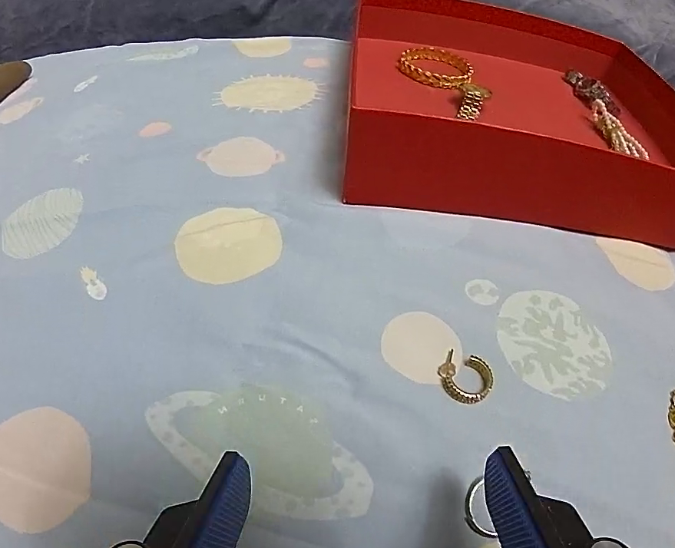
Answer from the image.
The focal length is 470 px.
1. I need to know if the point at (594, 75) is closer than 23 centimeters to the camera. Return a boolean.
False
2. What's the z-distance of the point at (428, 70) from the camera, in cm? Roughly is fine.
Roughly 33 centimeters from the viewpoint.
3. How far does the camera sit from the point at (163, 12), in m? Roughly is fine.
Approximately 0.71 meters.
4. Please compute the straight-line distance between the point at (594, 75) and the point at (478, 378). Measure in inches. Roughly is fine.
14 inches
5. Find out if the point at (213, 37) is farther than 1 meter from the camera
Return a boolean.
False
